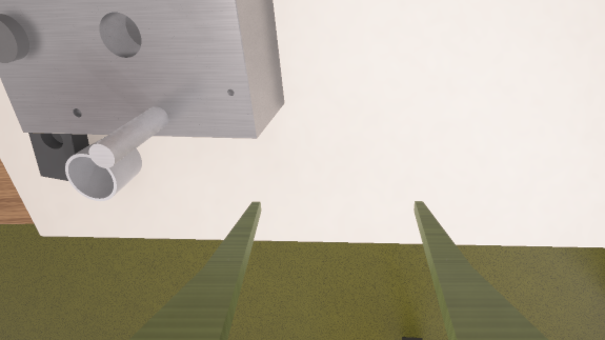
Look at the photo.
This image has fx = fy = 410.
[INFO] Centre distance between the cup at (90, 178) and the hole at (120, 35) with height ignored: 14.9 cm
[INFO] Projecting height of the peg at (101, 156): 5.5 cm
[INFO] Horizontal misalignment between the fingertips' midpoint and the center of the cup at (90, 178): 23.7 cm
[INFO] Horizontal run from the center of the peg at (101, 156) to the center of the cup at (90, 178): 11.9 cm
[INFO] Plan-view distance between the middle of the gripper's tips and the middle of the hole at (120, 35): 15.7 cm
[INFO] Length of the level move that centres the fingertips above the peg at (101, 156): 13.3 cm
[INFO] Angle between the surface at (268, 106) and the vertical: 0 degrees
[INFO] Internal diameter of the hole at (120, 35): 2.8 cm
